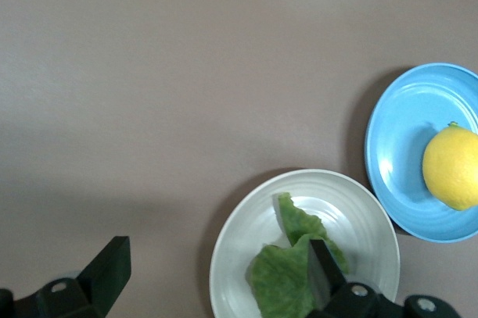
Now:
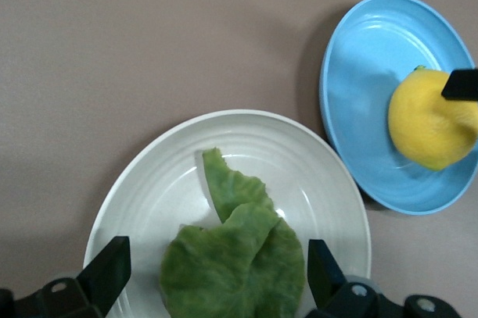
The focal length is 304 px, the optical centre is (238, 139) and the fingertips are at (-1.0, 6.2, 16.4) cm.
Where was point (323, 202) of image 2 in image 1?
[364, 229]
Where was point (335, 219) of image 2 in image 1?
[373, 242]
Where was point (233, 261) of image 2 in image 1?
[298, 271]
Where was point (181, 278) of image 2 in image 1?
[264, 279]
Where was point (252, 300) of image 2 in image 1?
[310, 296]
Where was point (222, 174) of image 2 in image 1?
[291, 212]
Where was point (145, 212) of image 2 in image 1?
[241, 235]
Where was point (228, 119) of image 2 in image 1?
[297, 175]
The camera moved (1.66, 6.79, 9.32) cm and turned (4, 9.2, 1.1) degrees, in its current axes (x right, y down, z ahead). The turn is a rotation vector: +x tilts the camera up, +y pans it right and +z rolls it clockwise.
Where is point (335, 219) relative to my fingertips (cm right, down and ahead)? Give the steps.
Match in image 1: (373, 242)
Lens distortion: small
Without the rotation = (373, 242) rotated by (-4, -9.2, -1.1) degrees = (323, 258)
Disparity in y = 258 − 219 = 39 px
Pixels from centre = 258 − 139 = 119 px
Depth = (focal length × move down − pixels from centre × move ahead) / disparity = (304 × 6.79 − 119 × 9.32) / 39 = (2064.16 − 1109.08) / 39 = 955.08 / 39 = 24.5 cm
Right of the camera = (x − centre x) × depth / focal length = (335 − 238) × 24.5 / 304 = 7.8 cm
Down from the camera = (y − centre y) × depth / focal length = (219 − 139) × 24.5 / 304 = 6.4 cm
Offset = (right, down, depth) − fingertips = (7.8, 6.4, 24.5) − (-1.0, 6.2, 16.4) = (8.8, 0.2, 8.1) cm
Between the fingers? no
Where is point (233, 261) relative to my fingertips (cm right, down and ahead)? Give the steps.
Match in image 1: (298, 271)
Lens distortion: small
Without the rotation = (298, 271) rotated by (-4, -9.2, -1.1) degrees = (252, 293)
Disparity in y = 293 − 261 = 32 px
Pixels from centre = 293 − 139 = 154 px
Depth = (focal length × move down − pixels from centre × move ahead) / disparity = (304 × 6.79 − 154 × 9.32) / 32 = (2064.16 − 1435.28) / 32 = 628.88 / 32 = 19.7 cm
Right of the camera = (x − centre x) × depth / focal length = (233 − 238) × 19.7 / 304 = -0.3 cm
Down from the camera = (y − centre y) × depth / focal length = (261 − 139) × 19.7 / 304 = 7.9 cm
Offset = (right, down, depth) − fingertips = (-0.3, 7.9, 19.7) − (-1.0, 6.2, 16.4) = (0.7, 1.7, 3.3) cm
Between the fingers? no
